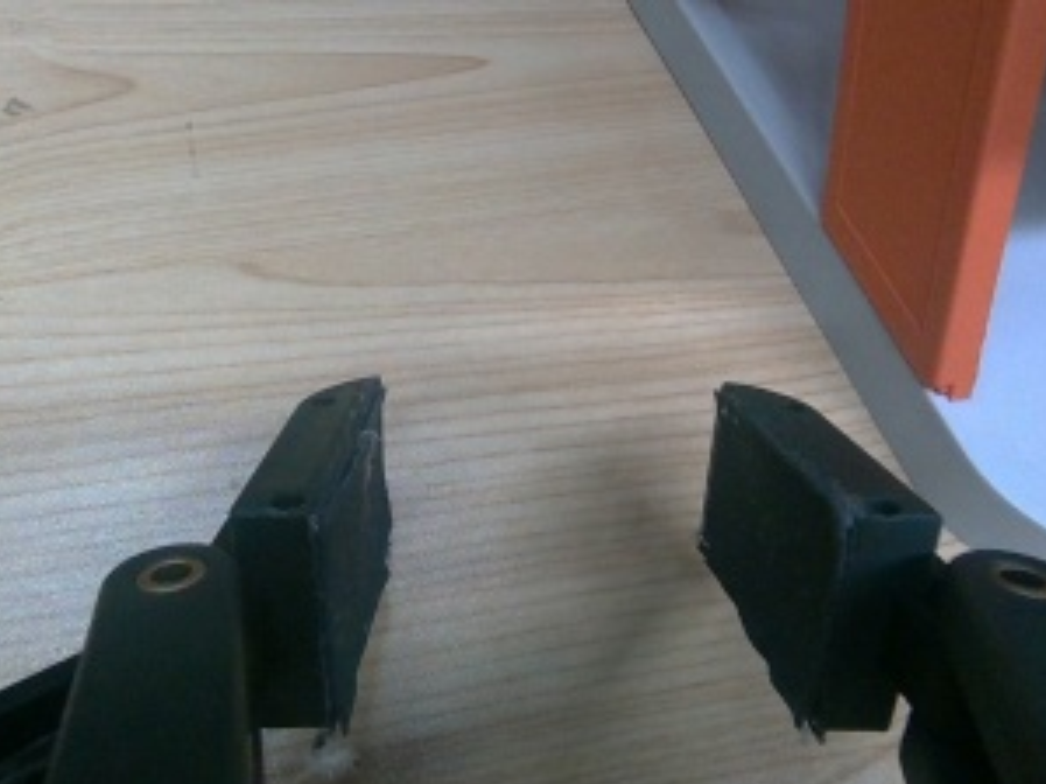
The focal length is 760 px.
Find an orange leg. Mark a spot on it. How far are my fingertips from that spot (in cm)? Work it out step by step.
Where the fingertips would meet: at (544, 471), depth ≈ 11.4 cm
Orange leg: at (935, 173), depth ≈ 11.1 cm
Forward = object depth - fingertip depth = 11.1 - 11.4 = -0.3 cm
Right of the fingertips ≈ 5.7 cm
Down from the fingertips ≈ -4.4 cm
Total distance = sqrt(forward^2 + right^2 + down^2) = sqrt((-0.3)^2 + 5.7^2 + (-4.4)^2) = 7.2 cm
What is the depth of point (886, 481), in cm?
7.3
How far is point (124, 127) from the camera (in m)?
0.143
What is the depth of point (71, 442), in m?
0.111
